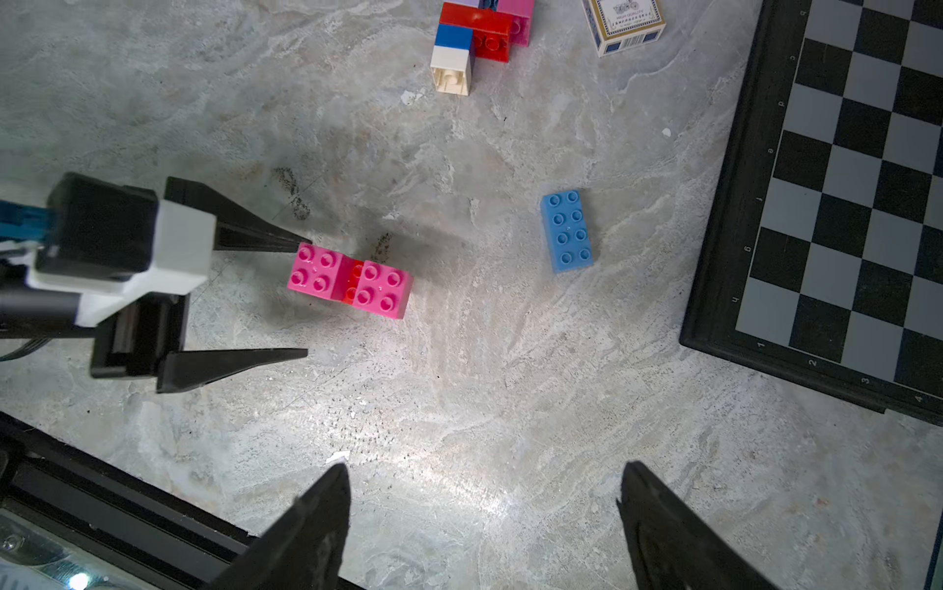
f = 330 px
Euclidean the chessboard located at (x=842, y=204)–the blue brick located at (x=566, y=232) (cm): 22.0
